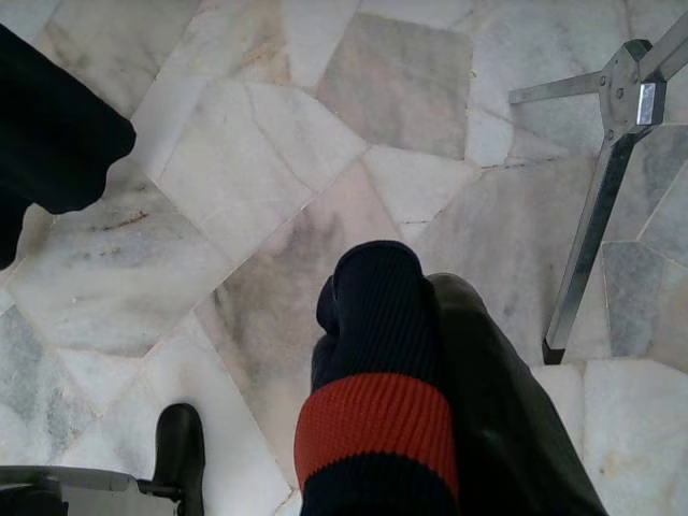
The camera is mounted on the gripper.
Work out how far the spot at (x=26, y=440) is from the camera's viewpoint. Use a full sentence. -> The distance from the camera to the spot at (x=26, y=440) is 67.0 centimetres.
What depth would a depth sensor at the camera report for the spot at (x=335, y=96)? Use a full sentence. -> The distance between the lens and the spot at (x=335, y=96) is 77.2 centimetres.
depth from camera for the spot at (x=490, y=165)
Use a full sentence. -> The spot at (x=490, y=165) lies at roughly 70.8 centimetres from the camera.
Work out how far the spot at (x=461, y=180) is from the camera's viewpoint. Use a full sentence. -> The camera sees the spot at (x=461, y=180) at a depth of 70.7 centimetres.
Tell me if the spot at (x=245, y=184) is beyond 40 centimetres from the camera. True or false? -> True.
Using depth, how far is the spot at (x=245, y=184) from the spot at (x=259, y=91)? Use a full sentence. -> A straight line from the spot at (x=245, y=184) to the spot at (x=259, y=91) would be 18.4 centimetres long.
what is distance between the spot at (x=335, y=96) and the spot at (x=5, y=309)
Use a full sentence. -> A straight line from the spot at (x=335, y=96) to the spot at (x=5, y=309) would be 67.3 centimetres long.
